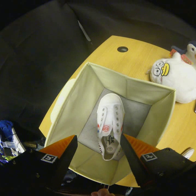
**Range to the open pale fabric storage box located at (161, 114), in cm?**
13.8 cm

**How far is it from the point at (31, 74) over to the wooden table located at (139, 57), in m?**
0.723 m

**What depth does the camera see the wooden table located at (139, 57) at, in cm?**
33.9 cm

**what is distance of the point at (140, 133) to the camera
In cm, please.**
23.2 cm

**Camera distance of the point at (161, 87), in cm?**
12.4 cm

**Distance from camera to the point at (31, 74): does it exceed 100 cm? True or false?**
False

